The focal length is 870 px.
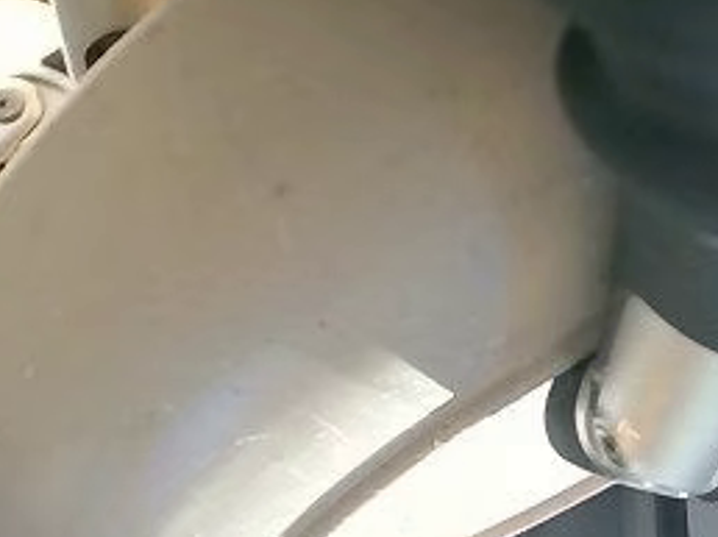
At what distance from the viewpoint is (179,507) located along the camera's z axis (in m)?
0.10

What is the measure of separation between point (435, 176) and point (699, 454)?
4.2 cm

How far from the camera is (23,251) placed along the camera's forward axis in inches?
3.71

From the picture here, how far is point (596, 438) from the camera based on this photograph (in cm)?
9.7

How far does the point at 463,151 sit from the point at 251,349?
3.2cm

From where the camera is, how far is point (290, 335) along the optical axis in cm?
9.0

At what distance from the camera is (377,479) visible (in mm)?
102

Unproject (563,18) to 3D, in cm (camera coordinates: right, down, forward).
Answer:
(1.6, -2.0, 7.0)

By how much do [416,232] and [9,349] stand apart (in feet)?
0.17

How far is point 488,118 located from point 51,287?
0.05m

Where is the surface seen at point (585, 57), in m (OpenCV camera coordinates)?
(0.017, -0.015, 0.065)

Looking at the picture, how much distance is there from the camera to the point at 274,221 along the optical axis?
0.270 ft

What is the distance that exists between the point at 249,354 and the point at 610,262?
0.04m

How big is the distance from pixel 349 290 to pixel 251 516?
0.04 meters

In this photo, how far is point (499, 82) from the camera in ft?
0.24

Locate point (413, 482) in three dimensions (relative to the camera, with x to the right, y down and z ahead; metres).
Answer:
(0.007, 0.026, 0.106)

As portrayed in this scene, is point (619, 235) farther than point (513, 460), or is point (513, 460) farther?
point (513, 460)

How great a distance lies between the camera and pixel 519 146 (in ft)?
0.25

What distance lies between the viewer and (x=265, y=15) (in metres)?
0.07
